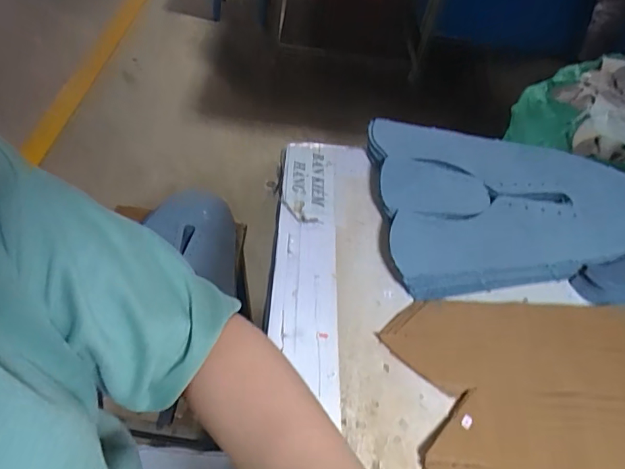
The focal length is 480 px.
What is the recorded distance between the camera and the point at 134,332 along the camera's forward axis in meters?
0.26

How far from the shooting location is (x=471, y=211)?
0.48m

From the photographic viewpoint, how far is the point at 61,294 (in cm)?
21.5

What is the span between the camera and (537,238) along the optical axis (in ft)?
1.52

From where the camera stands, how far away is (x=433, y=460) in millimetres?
331

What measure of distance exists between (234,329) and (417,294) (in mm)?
182

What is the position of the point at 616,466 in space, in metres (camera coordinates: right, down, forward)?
(0.206, 0.159, 0.352)

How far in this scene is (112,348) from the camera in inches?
9.81

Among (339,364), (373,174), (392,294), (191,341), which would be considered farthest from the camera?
(373,174)

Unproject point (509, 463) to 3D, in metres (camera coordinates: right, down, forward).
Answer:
(0.132, 0.155, 0.341)

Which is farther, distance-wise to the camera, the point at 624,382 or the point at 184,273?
the point at 624,382

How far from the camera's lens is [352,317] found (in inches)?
16.12

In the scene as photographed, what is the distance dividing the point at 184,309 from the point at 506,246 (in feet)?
1.01

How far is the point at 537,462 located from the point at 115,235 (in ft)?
1.04

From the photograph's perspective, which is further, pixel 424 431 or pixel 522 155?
pixel 522 155

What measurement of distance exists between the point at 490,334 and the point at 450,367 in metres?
0.05

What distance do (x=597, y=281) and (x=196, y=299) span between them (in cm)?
36.5

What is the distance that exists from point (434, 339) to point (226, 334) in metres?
0.18

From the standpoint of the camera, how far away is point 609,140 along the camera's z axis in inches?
40.11

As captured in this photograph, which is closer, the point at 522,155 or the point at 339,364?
the point at 339,364

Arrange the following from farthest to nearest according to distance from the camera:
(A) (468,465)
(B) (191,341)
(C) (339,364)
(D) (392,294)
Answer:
(D) (392,294), (C) (339,364), (A) (468,465), (B) (191,341)

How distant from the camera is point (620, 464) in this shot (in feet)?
1.16

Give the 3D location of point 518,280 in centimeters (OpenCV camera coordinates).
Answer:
(18.5, 4.1, 45.1)
